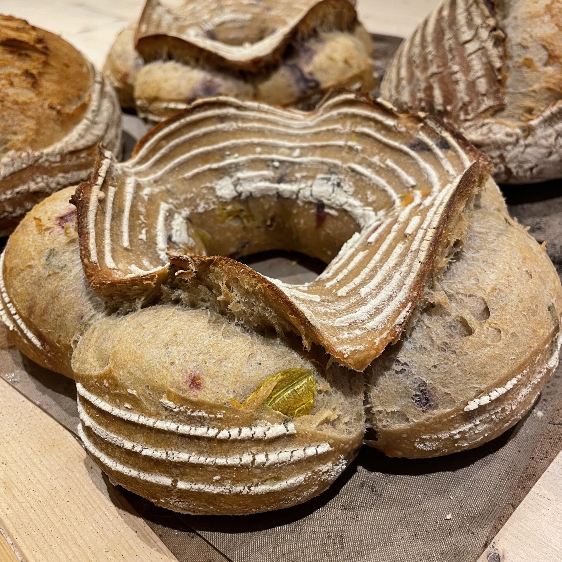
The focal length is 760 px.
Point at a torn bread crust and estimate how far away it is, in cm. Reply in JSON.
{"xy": [347, 188], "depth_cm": 36.0}
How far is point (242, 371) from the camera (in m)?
0.28
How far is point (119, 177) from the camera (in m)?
0.35
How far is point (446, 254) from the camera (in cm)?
30.4
